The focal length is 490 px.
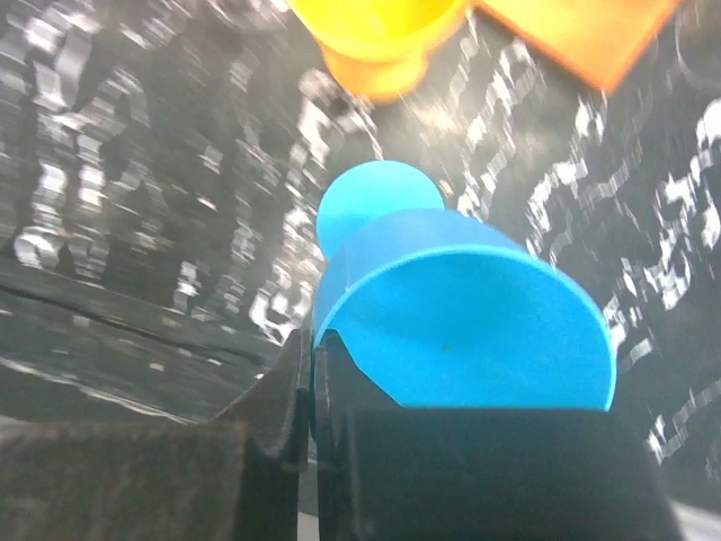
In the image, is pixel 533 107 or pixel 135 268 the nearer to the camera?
pixel 533 107

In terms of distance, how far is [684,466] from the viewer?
0.428 m

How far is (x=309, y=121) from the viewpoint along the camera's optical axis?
1.220ft

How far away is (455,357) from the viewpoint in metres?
0.192

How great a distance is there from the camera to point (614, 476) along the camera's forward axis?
0.033 m

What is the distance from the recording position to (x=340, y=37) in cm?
21.6

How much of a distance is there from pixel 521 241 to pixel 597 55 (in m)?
0.137

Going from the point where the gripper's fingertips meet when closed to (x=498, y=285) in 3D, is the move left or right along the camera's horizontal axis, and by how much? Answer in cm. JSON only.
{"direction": "right", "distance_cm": 6.3}

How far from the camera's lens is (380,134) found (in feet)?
1.227

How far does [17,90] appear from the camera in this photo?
0.366m

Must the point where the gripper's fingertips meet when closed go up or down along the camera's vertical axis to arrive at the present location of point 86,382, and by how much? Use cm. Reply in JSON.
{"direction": "down", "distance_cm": 8.0}

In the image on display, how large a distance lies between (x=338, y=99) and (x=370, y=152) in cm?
4.6

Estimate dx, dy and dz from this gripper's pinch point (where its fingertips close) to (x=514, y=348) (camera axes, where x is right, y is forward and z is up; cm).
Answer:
(6.8, 2.9, -0.7)

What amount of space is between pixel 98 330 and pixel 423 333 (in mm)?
332

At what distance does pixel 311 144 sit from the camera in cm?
37.6

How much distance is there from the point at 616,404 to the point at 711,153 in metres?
0.205

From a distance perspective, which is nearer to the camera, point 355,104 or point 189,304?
point 355,104

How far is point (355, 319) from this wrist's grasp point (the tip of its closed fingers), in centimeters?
4.4

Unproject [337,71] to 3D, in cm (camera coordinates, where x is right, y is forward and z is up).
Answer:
(-1.8, 36.2, 14.7)

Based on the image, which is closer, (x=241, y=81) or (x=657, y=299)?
(x=241, y=81)

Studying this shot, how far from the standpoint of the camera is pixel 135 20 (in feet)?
1.171

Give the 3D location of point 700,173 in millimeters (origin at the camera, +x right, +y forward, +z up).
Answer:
(250, 380, 72)

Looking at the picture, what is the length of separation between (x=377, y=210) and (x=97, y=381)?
31.2cm

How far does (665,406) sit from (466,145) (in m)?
0.270

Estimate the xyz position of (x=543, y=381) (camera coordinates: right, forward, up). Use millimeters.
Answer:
(60, 165, -37)
